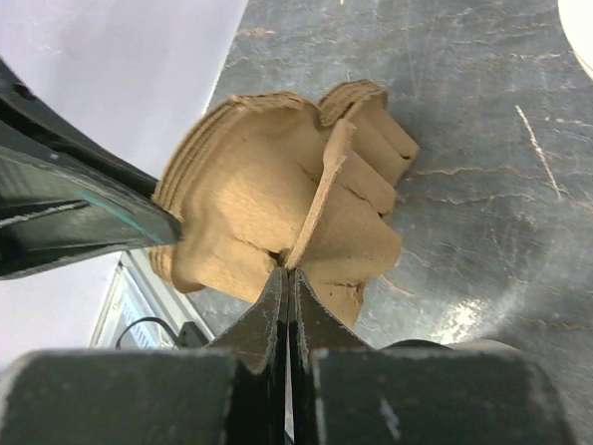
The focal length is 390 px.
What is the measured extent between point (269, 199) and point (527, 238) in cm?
18.1

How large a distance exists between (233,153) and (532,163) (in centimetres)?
19.9

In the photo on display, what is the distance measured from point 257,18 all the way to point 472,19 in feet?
0.84

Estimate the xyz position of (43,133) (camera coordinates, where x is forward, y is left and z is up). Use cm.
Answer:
(15.2, 10.0, 3.5)

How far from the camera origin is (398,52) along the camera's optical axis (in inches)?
12.68

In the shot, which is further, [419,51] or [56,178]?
[419,51]

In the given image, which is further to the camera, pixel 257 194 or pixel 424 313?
pixel 424 313

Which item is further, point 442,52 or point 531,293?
point 442,52

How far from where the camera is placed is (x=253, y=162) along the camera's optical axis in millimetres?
162

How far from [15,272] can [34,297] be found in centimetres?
50.7

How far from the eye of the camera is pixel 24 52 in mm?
421

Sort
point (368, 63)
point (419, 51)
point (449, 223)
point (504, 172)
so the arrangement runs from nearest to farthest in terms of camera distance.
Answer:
point (504, 172)
point (449, 223)
point (419, 51)
point (368, 63)

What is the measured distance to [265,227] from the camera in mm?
165

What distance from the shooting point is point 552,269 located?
9.30 inches

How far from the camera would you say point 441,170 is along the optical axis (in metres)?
0.29

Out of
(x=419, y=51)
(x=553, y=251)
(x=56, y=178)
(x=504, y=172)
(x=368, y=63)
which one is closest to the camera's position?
(x=56, y=178)

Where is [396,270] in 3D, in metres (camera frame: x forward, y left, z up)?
(0.306, -0.078, -0.038)

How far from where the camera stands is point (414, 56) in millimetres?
312

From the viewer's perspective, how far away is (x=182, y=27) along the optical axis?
501mm

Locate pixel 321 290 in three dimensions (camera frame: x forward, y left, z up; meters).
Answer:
(0.184, -0.012, -0.032)

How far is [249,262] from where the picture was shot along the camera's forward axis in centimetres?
17.4

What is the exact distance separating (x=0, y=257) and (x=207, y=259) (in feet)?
0.28
